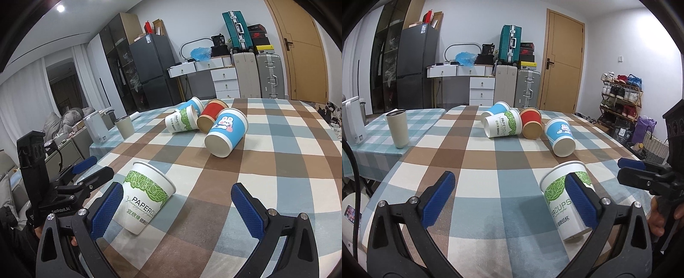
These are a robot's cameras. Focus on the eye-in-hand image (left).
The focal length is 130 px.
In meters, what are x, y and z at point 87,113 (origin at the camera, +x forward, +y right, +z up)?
(1.739, -1.454, 0.552)

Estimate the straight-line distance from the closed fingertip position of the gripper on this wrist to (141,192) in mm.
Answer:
53

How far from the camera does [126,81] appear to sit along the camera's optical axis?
2.749 metres

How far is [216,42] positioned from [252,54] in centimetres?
54.1

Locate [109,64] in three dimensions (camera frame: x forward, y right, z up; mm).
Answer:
(2613, -1765, 2182)

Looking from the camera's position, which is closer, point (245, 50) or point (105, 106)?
point (245, 50)

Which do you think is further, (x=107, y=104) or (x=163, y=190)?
(x=107, y=104)

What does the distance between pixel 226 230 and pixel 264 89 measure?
6.098ft

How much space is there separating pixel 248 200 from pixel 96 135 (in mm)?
1040

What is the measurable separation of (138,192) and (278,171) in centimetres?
22.4

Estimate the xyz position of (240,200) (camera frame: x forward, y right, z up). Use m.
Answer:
(0.088, 0.050, -0.041)

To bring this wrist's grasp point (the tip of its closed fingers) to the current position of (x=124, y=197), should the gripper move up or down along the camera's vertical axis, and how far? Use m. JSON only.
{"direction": "down", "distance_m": 0.026}

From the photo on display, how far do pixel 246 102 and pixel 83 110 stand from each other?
2224 mm

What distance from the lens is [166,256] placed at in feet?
0.395

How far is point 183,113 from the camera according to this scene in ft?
1.181

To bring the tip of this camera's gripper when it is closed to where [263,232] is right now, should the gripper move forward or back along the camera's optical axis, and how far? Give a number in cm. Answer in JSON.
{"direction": "back", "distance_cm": 7.8}

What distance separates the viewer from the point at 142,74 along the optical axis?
219.7 centimetres

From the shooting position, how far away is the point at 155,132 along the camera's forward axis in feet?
1.527

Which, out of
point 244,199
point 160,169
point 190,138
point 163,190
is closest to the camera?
point 244,199

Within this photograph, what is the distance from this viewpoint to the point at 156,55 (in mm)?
1826

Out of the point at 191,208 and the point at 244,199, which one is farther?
the point at 191,208

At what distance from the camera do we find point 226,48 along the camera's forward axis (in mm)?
1364

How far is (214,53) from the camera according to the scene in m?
1.493

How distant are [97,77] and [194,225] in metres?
4.424

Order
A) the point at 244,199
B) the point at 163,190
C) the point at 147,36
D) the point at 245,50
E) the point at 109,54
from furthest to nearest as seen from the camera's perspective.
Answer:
the point at 109,54 > the point at 147,36 > the point at 245,50 > the point at 163,190 > the point at 244,199

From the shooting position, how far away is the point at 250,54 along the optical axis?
46.15 inches

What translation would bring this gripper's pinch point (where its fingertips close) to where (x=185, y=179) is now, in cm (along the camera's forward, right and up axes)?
(10.1, 1.6, -2.2)
